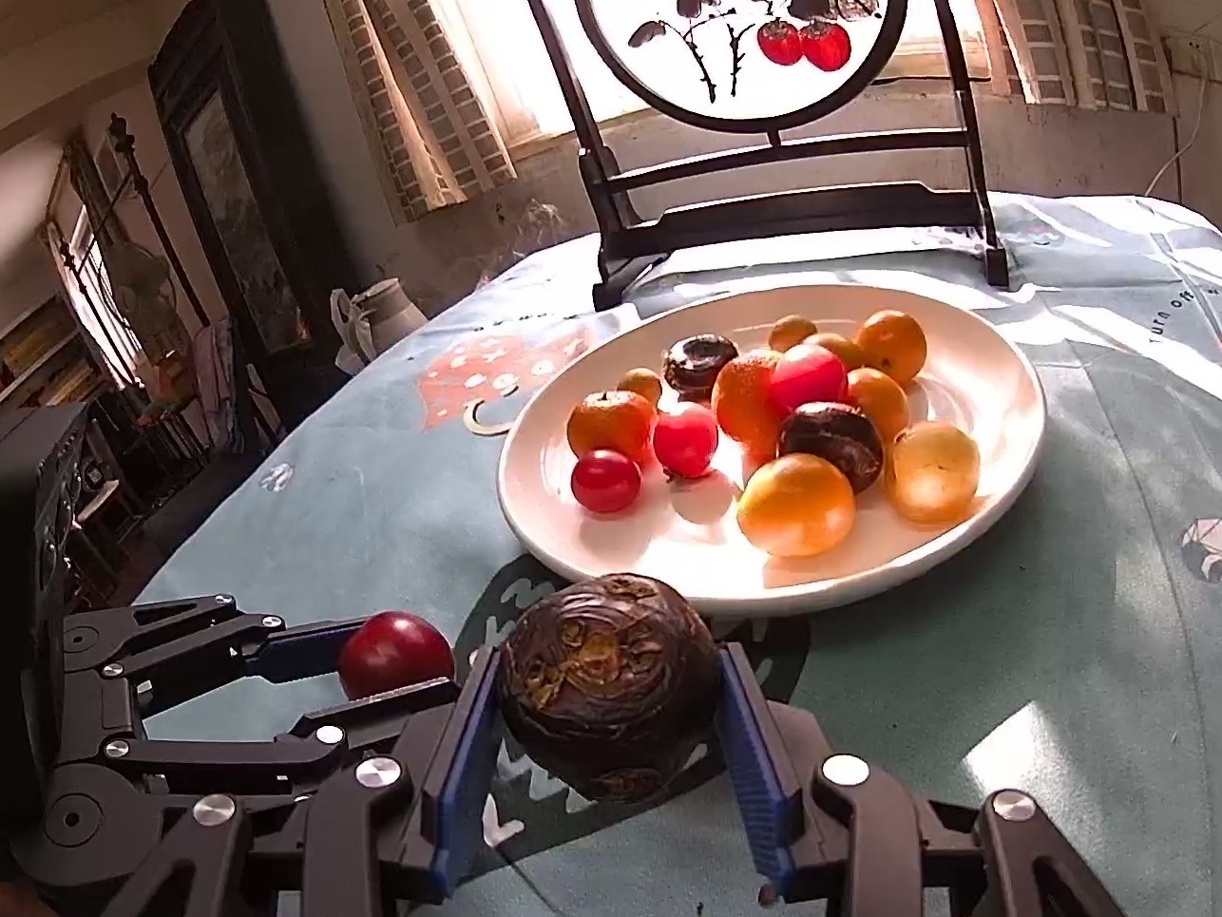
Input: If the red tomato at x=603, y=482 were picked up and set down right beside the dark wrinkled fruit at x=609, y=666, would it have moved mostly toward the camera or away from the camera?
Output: Toward the camera.
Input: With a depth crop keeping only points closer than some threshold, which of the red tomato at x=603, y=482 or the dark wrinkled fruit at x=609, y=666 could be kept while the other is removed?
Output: The dark wrinkled fruit.
